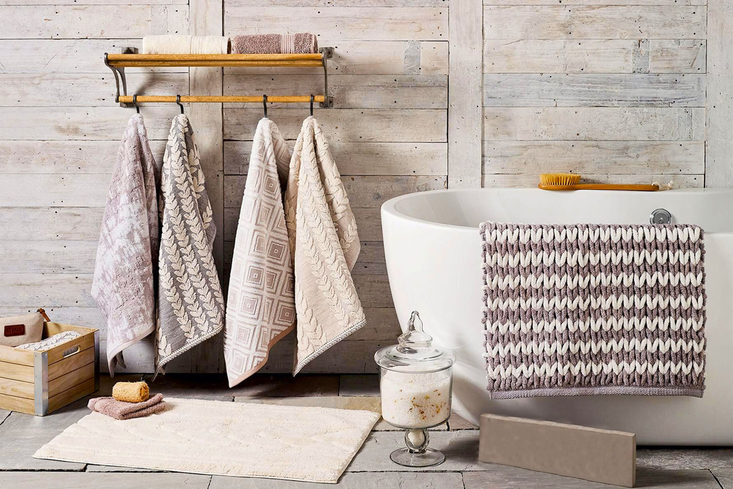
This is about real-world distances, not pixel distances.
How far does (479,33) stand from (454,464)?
1.28 m

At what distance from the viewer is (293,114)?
6.67 ft

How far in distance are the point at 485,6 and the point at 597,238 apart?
97 centimetres

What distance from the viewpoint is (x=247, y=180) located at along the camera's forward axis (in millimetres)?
1887

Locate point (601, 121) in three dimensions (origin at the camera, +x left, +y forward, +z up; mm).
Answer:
(-736, 2043, 385)

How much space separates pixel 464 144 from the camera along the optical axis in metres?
2.04

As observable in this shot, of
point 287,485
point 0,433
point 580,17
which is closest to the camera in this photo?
point 287,485

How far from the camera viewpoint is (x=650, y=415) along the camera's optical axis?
1492mm

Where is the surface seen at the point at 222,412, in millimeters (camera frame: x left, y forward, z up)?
(390, 1768, -456)

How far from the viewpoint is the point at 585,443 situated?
1.39 m

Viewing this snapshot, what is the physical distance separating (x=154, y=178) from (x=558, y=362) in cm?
125

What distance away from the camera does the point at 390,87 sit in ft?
6.64

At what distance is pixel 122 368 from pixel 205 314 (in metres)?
0.39

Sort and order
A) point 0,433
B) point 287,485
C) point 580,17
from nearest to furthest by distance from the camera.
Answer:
point 287,485 < point 0,433 < point 580,17

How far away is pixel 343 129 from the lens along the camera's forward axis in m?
2.04

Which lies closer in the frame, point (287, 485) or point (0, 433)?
point (287, 485)

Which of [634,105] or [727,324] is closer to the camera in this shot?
[727,324]

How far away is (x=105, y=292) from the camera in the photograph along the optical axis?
192cm

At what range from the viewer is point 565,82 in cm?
203

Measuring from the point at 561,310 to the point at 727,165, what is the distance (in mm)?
1051

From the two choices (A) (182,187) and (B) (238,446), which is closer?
(B) (238,446)

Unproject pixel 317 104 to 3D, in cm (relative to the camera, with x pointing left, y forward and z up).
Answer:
(15, 203, 43)

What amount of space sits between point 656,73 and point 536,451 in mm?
1263
